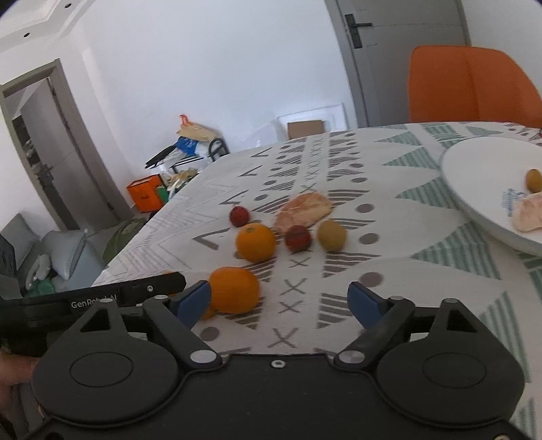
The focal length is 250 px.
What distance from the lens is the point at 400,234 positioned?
0.21 meters

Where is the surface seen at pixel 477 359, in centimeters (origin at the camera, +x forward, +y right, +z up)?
(4.4, 5.2, -3.5)

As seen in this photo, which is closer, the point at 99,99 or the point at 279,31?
the point at 279,31

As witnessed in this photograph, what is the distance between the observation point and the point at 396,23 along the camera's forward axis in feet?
3.35

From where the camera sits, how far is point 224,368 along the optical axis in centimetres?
5.3

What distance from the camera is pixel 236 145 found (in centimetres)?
186.9

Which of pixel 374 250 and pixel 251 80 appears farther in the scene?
pixel 251 80

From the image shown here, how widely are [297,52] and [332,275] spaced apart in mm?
1591

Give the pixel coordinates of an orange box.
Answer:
(146,193)

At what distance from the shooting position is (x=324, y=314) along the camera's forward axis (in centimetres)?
17.4

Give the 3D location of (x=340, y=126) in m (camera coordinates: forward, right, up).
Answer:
(1.547, 0.405, 0.647)

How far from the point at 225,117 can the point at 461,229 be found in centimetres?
183.8

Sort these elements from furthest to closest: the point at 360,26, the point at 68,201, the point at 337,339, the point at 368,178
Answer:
the point at 68,201 > the point at 360,26 > the point at 368,178 > the point at 337,339

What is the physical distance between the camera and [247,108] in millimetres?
1659

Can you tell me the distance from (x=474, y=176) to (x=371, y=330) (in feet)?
0.82

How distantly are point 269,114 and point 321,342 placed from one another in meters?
1.72

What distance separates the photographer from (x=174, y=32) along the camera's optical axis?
1.34m

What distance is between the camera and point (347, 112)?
4.898 ft
